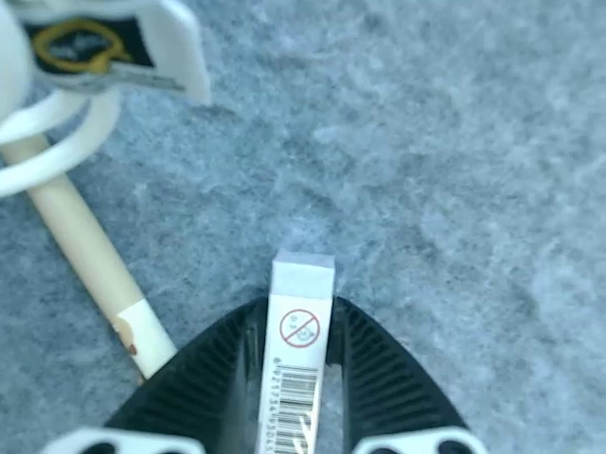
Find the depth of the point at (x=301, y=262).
approximately 10.4 centimetres

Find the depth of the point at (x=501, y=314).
approximately 12.0 centimetres

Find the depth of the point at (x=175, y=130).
approximately 11.3 centimetres

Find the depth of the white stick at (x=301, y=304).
approximately 10.4 centimetres

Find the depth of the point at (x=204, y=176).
approximately 11.5 centimetres

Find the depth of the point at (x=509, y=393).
approximately 12.4 centimetres

